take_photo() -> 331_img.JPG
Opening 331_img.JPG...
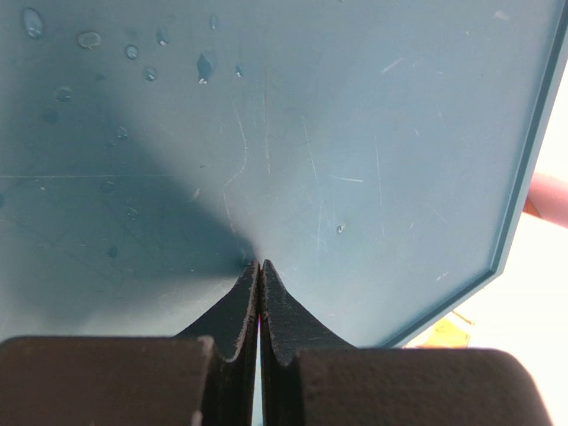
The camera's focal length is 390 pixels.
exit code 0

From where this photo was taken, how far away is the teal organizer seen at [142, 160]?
approximately 10.6 cm

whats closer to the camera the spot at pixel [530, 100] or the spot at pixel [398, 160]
the spot at pixel [398, 160]

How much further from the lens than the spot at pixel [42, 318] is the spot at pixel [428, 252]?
approximately 13.7 cm

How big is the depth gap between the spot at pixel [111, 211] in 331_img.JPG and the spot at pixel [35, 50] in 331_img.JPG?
approximately 2.5 cm

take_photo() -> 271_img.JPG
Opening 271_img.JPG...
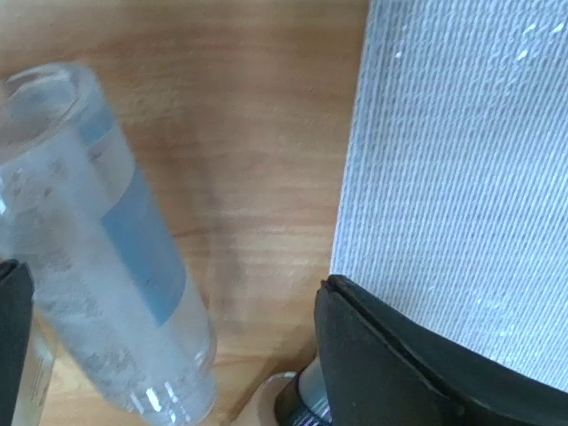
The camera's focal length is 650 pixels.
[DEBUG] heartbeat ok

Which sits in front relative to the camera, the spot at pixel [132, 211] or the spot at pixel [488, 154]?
the spot at pixel [132, 211]

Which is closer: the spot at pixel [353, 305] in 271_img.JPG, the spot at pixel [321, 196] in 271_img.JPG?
the spot at pixel [353, 305] in 271_img.JPG

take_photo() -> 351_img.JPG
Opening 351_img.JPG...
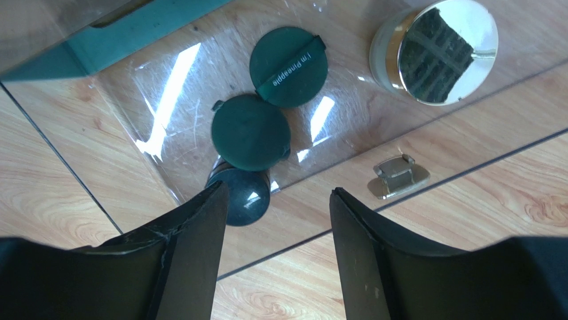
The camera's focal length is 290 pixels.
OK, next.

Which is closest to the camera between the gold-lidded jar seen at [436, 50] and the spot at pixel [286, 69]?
the gold-lidded jar seen at [436, 50]

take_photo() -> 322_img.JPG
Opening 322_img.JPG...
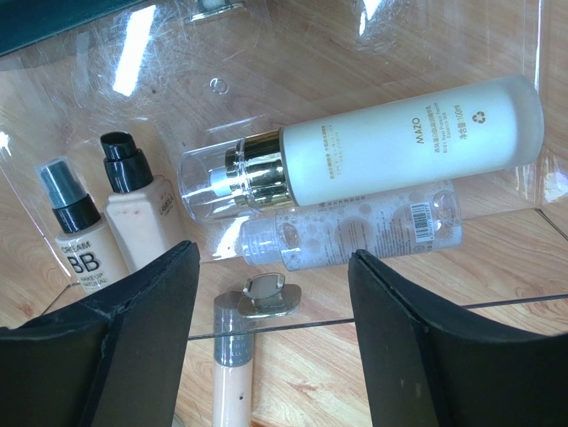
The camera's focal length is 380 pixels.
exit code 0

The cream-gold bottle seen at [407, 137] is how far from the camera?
approximately 17.1 cm

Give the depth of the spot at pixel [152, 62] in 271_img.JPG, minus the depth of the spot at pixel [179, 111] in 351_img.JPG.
-5.8 cm

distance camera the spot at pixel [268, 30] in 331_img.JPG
approximately 11.3 cm

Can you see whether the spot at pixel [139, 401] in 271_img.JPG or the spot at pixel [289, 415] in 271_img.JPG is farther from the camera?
the spot at pixel [289, 415] in 271_img.JPG

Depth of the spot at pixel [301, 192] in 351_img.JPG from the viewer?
approximately 23.2 cm

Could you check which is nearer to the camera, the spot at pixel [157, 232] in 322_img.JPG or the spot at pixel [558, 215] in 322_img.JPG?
the spot at pixel [157, 232] in 322_img.JPG

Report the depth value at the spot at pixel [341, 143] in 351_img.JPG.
approximately 22.0 cm

